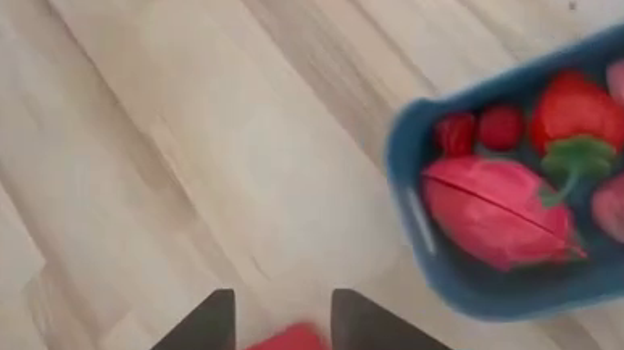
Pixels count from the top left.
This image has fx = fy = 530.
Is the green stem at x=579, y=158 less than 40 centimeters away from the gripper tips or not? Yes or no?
yes
